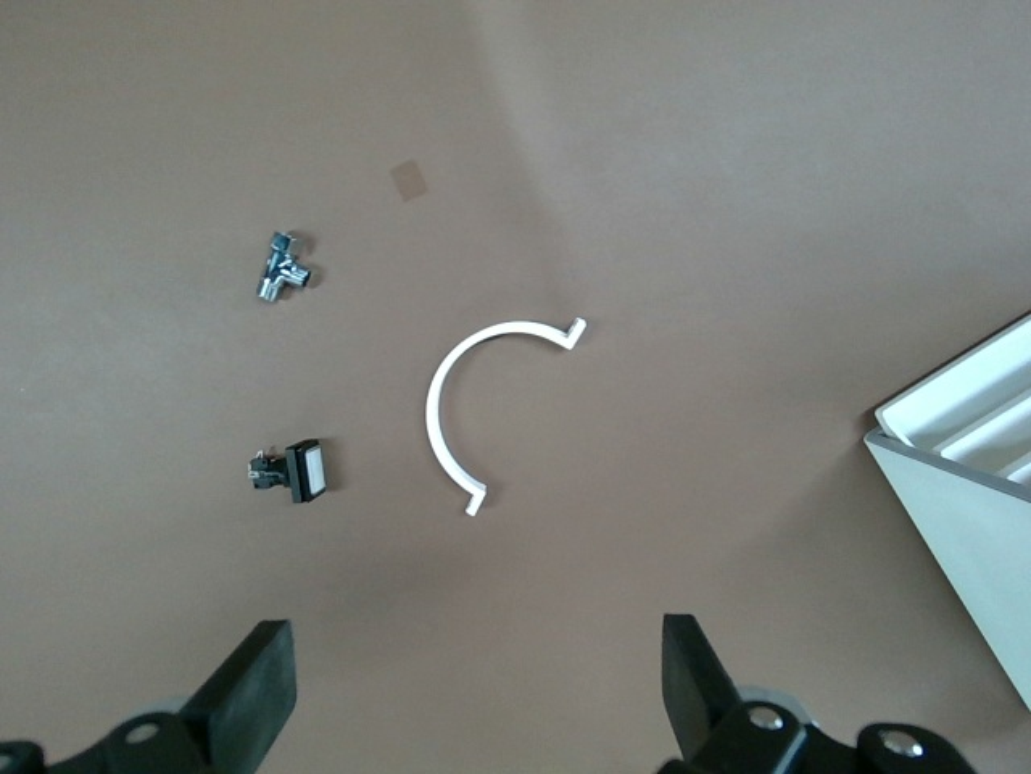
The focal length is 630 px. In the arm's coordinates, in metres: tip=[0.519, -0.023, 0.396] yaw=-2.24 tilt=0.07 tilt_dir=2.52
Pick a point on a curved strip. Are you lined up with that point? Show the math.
Curved strip: pixel (567, 339)
Spot straight below the gripper: (507, 391)
Error right in the picture ≈ 0.054 m
Error up in the picture ≈ 0.046 m
Picture right, in the arm's axes = (cos(yaw), sin(yaw)) = (cos(-2.24), sin(-2.24)) = (-0.620, -0.784)
Picture up, in the arm's axes = (-sin(yaw), cos(yaw)) = (0.784, -0.620)
Move = error right · picture right + error up · picture up = 0.054 · (-0.620, -0.784) + 0.046 · (0.784, -0.620) = (0.003, -0.071) m
Target = tip + move = (0.519, -0.023) + (0.003, -0.071) = (0.522, -0.094) m
Length of the move = √(0.003² + (-0.071)²) = 0.071 m
Lined up (within 0.02 m)? 0.071 ≥ 0.02, so no
